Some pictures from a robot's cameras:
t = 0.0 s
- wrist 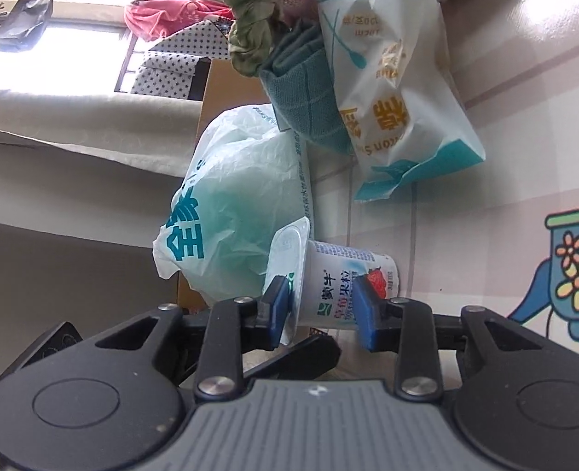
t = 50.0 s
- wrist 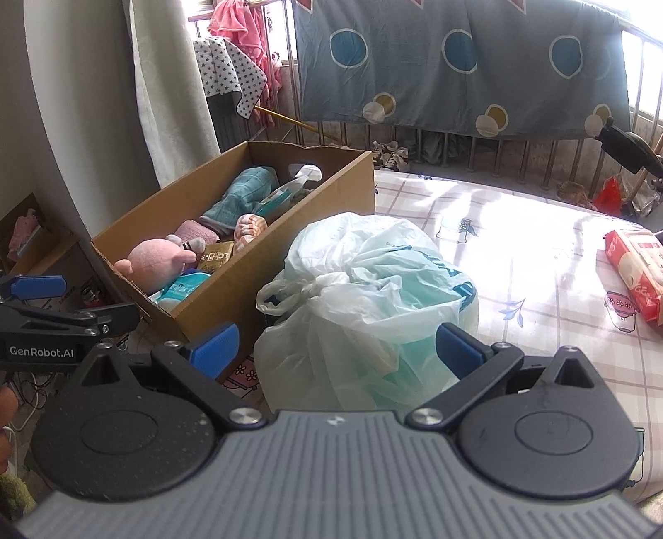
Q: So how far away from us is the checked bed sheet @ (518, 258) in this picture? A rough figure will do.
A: 44 cm.
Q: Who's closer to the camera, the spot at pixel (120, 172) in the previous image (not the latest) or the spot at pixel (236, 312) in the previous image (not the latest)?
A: The spot at pixel (236, 312) in the previous image (not the latest).
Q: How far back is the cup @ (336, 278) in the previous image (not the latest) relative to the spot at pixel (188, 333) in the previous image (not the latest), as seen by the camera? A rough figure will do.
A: 5 cm.
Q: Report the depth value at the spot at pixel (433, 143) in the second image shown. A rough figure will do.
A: 155 cm.
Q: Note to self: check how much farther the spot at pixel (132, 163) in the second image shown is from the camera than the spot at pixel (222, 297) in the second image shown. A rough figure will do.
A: 47 cm.
